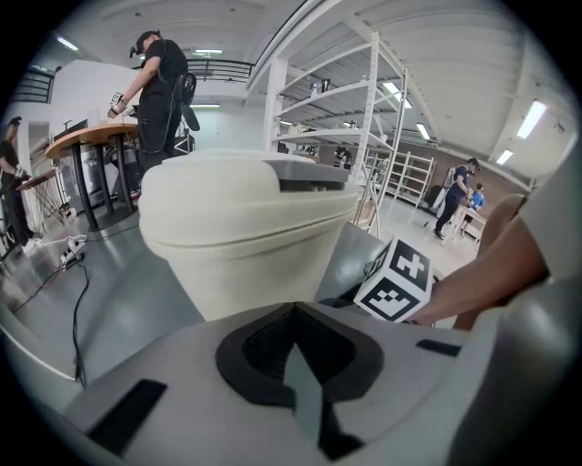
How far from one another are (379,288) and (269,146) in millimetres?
2741

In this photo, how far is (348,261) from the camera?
0.61m

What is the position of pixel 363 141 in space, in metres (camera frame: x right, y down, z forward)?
(0.539, -0.707, 0.855)

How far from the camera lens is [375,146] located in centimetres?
121.0

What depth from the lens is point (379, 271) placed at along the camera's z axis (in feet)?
0.40

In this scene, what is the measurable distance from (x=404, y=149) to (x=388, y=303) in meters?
7.05

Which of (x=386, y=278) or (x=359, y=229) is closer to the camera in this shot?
(x=386, y=278)

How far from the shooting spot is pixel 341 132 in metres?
0.98

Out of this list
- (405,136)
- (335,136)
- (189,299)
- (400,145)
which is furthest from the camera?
(400,145)

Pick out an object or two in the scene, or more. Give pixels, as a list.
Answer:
- trash bin [237,227]

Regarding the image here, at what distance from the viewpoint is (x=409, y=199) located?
4350 mm

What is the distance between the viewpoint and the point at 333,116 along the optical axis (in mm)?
1608

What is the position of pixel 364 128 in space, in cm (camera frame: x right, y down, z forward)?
(54.3, -80.0, 81.3)

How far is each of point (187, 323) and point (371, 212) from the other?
1.81 meters

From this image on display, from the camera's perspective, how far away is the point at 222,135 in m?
4.15

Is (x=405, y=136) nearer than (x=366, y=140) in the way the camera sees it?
No

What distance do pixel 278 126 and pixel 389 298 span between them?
9.370 feet

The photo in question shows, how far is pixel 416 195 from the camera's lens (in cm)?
414.4
